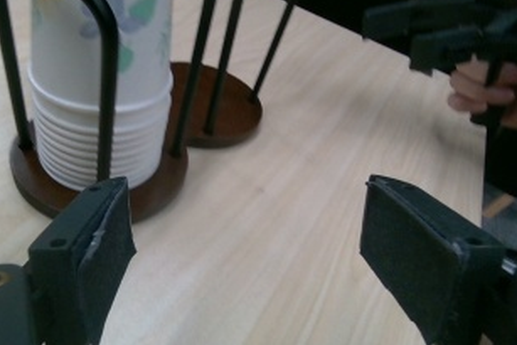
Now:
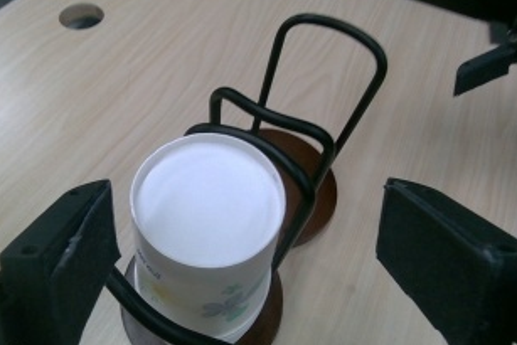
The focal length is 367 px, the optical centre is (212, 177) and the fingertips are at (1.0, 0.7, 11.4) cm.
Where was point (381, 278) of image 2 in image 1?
[292, 189]
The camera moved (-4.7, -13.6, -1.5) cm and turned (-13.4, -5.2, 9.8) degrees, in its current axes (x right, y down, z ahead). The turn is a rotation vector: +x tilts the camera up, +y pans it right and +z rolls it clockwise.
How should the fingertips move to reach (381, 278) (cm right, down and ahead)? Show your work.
Same point in image 1: (292, 189)
Lens distortion: small
Without the rotation = (292, 189) rotated by (13.4, 5.2, -9.8) degrees = (323, 84)
Parallax in y = 84 - 278 = -194 px
Pixels from centre = 84 - 177 = -93 px
Depth = (focal length × move down - pixels from centre × move ahead) / parallax = (367 × (-13.6) - (-93) × (-1.5)) / (-194) = (-4991.2 - 139.5) / (-194) = -5130.7 / (-194) = 26.4 cm
Right of the camera = (x - centre x) × depth / focal length = (381 - 212) × 26.4 / 367 = 12.2 cm
Down from the camera = (y - centre y) × depth / focal length = (278 - 177) × 26.4 / 367 = 7.3 cm
Offset = (right, down, depth) - fingertips = (12.2, 7.3, 26.4) - (1.0, 0.7, 11.4) = (11.2, 6.6, 15.0) cm
Between the fingers? no
